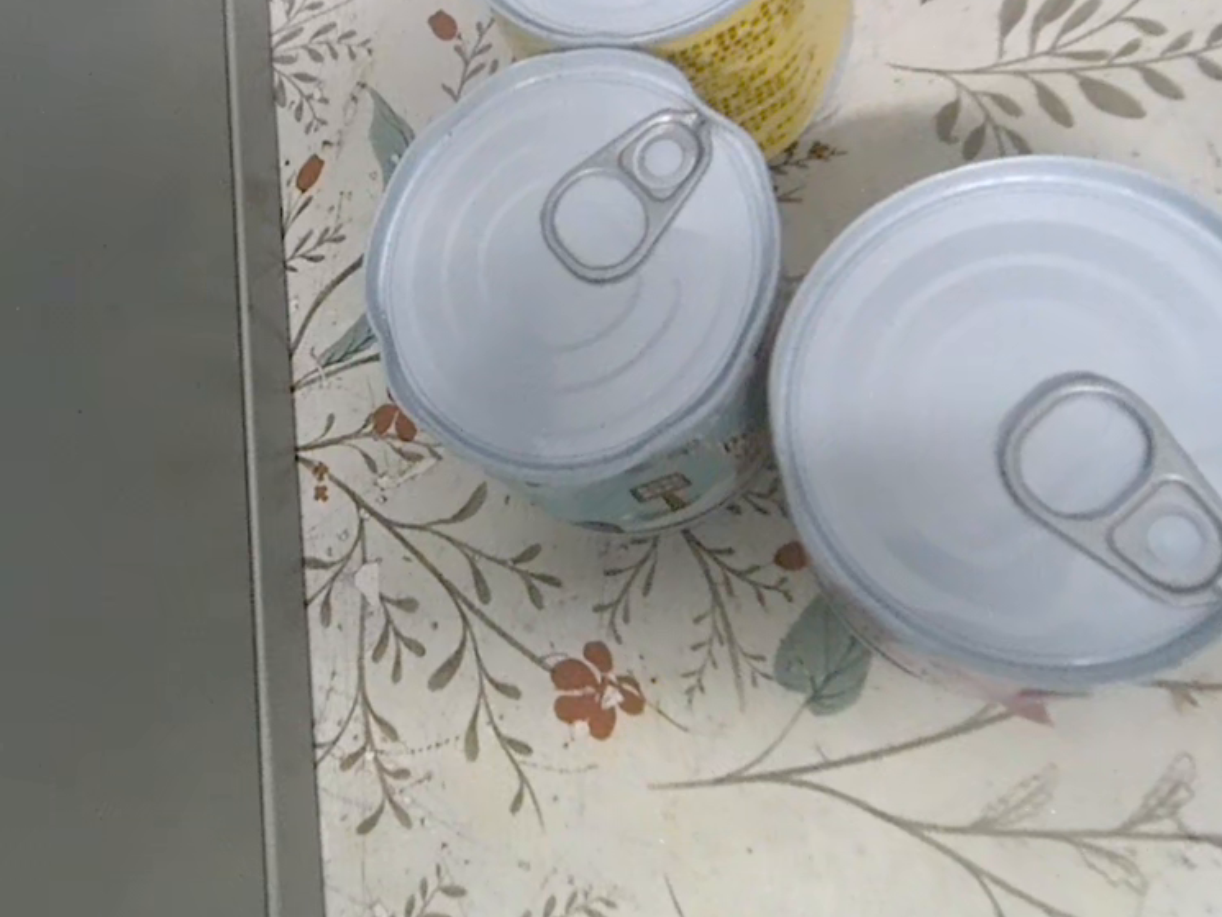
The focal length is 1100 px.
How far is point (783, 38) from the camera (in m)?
0.212
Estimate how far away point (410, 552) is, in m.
0.255
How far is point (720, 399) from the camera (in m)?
0.180
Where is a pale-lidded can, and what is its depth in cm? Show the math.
Location: (581, 227)
Opposite edges: (367, 272), (776, 302)
Size in the image = √((776 - 367)² + (302 - 272)²) = 410 px
Real size ≈ 7.4 cm
Distance from the camera = focal length · real size / size in the image = 1100 · 7.4 / 410 = 19.9 cm
